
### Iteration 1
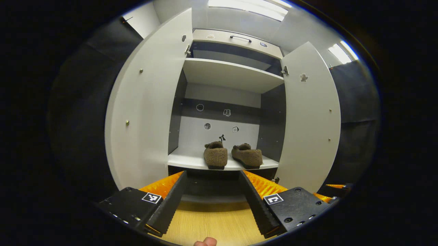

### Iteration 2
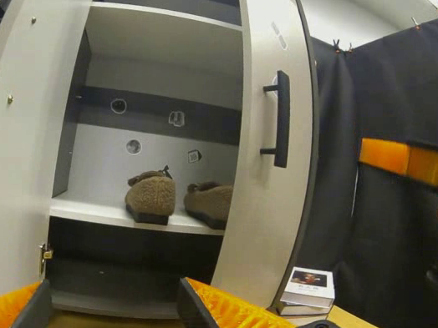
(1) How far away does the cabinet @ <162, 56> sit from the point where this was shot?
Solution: 25 inches
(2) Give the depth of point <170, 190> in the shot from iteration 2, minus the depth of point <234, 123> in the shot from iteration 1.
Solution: -9 inches
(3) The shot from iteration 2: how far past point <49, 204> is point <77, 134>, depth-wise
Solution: 10 inches
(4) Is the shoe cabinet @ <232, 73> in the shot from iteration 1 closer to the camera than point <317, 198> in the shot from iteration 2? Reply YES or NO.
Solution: YES
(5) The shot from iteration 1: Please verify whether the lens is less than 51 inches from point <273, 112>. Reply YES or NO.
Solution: YES
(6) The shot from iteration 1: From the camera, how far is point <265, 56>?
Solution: 18 inches
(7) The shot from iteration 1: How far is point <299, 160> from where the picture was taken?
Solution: 11 inches
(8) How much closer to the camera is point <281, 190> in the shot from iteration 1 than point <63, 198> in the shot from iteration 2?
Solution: 15 inches
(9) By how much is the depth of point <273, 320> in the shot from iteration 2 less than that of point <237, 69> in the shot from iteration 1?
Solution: 12 inches
